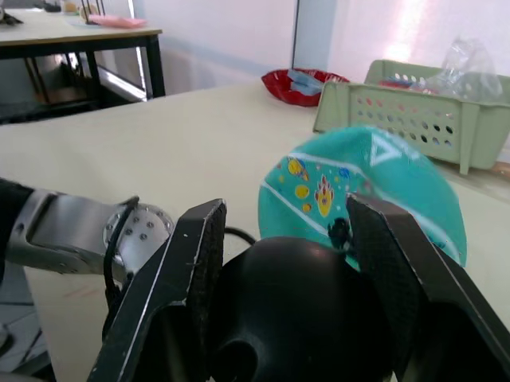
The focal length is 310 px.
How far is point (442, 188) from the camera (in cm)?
22.7
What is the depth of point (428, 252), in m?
0.06
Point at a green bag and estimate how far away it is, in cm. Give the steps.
Location: (367, 161)
Edge pixels: (267, 175), (457, 202)
Size in pixels = √((457 − 267)² + (202 − 175)²) = 192 px
Actual size ≈ 15.5 cm
Distance = focal length × actual size / size in pixels = 310 × 15.5 / 192 = 25.0 cm
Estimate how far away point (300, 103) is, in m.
0.75
